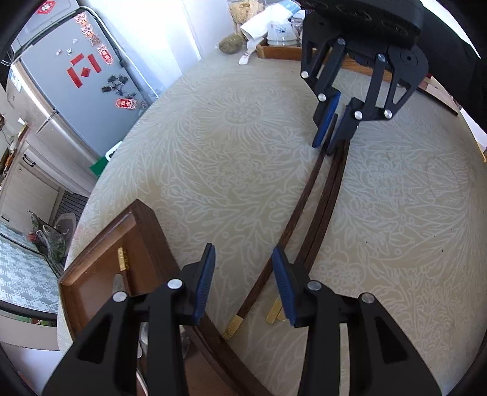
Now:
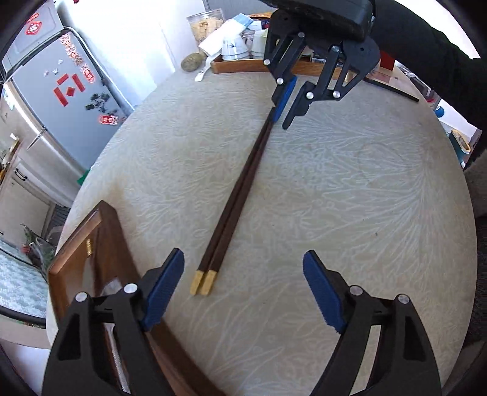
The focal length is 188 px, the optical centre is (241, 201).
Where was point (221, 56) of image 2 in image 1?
[266, 41]
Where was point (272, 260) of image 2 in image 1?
[366, 281]
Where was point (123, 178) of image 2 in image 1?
[161, 169]
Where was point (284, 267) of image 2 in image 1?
[377, 287]
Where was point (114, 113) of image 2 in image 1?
[132, 97]
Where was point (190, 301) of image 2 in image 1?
[273, 333]
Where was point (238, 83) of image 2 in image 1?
[293, 71]
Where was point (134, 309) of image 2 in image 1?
on the gripper
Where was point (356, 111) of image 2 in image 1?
[415, 121]
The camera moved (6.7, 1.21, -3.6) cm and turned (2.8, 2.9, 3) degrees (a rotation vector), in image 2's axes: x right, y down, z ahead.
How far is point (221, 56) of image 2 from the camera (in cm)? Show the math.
In image 1: (266, 41)
Lens distortion: too large to triangulate
Estimated depth ≈ 33.9 cm
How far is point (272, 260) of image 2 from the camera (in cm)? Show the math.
In image 1: (366, 281)
Lens distortion: too large to triangulate
Estimated depth ≈ 14.7 cm
